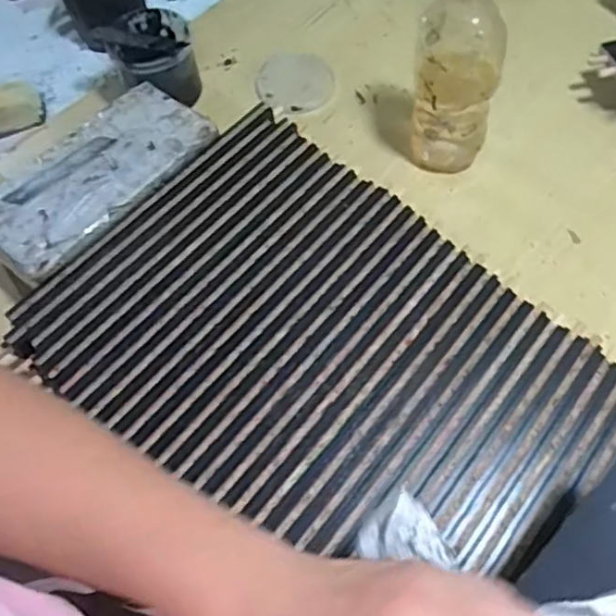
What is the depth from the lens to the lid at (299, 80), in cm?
69.1
